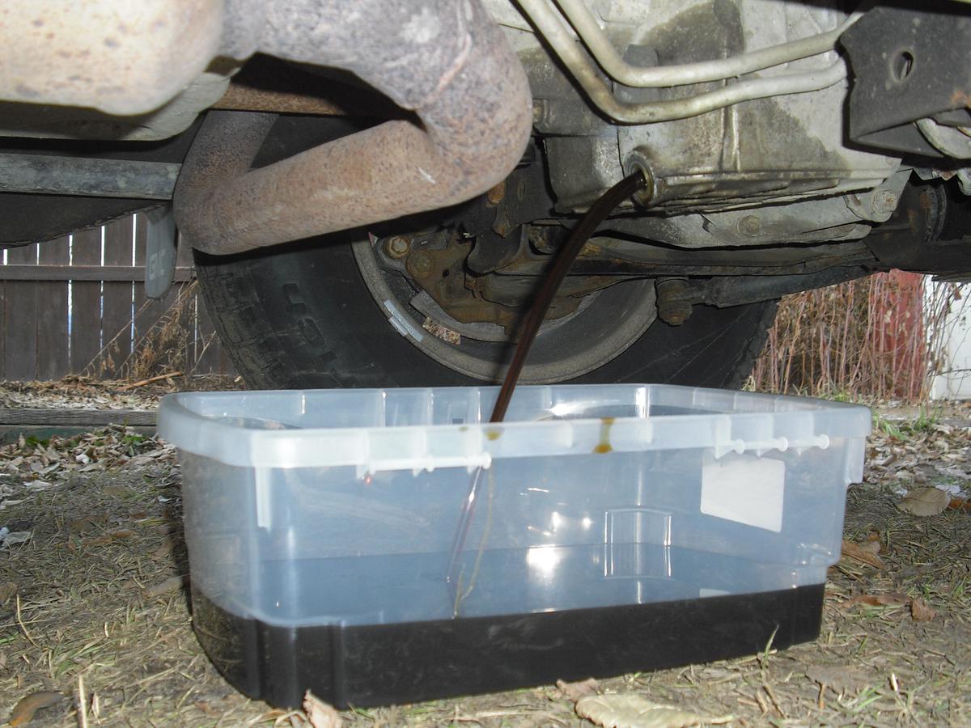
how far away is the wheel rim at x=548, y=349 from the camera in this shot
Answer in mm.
1492
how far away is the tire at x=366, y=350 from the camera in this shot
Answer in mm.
1378
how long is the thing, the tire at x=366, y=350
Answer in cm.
56.1
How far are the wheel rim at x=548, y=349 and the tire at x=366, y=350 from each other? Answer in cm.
22.5
